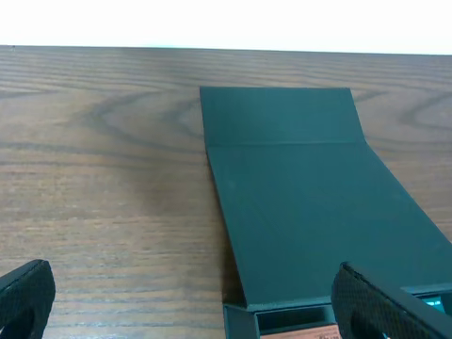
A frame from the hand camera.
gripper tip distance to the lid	22.8 cm
